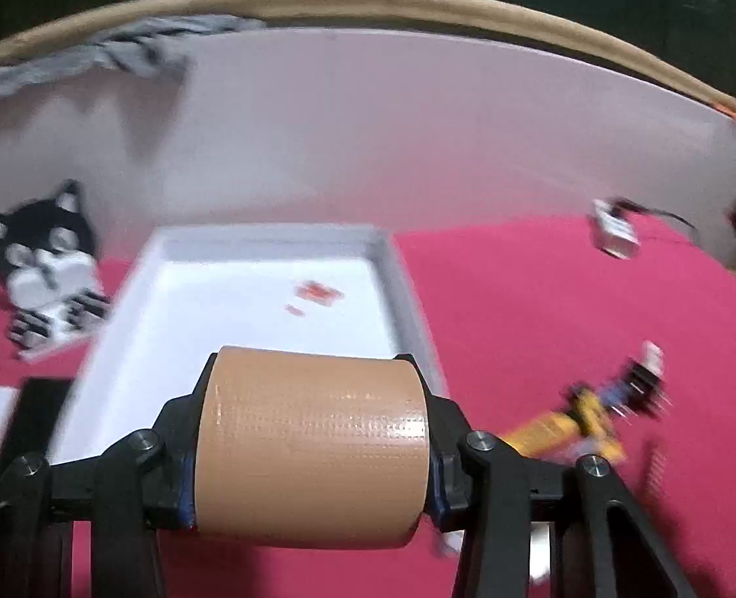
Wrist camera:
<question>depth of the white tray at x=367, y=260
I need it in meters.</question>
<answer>0.45 meters</answer>
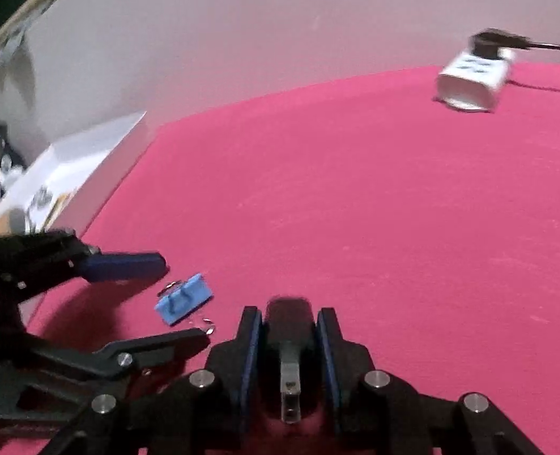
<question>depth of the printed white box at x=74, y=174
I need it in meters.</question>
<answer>0.39 meters</answer>
